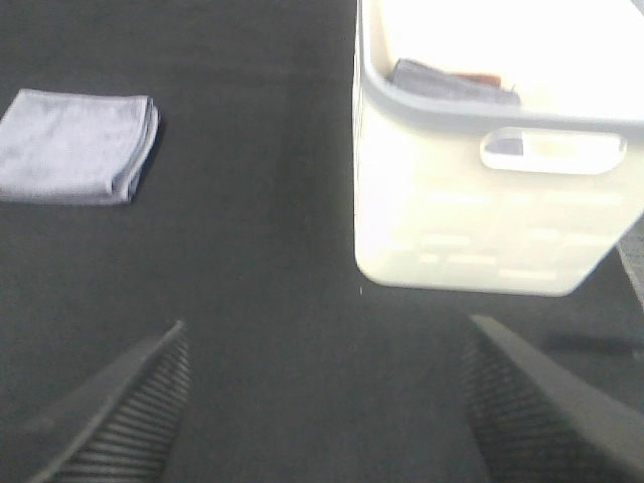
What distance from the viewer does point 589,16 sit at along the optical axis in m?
0.491

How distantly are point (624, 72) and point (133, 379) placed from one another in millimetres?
467

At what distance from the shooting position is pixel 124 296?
1.489ft

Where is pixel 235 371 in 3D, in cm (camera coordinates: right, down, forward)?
(-7.1, 12.1, 41.4)

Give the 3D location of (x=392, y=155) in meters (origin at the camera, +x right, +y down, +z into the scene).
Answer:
(0.050, -0.048, 0.353)

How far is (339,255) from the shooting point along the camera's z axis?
0.497 metres

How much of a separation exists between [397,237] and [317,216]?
0.132m

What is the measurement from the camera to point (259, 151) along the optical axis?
59.1cm

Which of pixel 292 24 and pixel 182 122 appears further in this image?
pixel 292 24

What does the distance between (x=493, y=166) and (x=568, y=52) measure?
0.891 feet

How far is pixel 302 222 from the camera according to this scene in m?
0.523

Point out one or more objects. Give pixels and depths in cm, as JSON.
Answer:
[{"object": "white basket", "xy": [483, 221], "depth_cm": 39.3}]

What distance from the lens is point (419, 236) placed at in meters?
0.414

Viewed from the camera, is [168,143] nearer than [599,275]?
No

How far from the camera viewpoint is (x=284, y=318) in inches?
17.65

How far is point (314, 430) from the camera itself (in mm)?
387

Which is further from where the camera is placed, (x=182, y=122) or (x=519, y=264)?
(x=182, y=122)

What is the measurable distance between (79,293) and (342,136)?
1.106ft
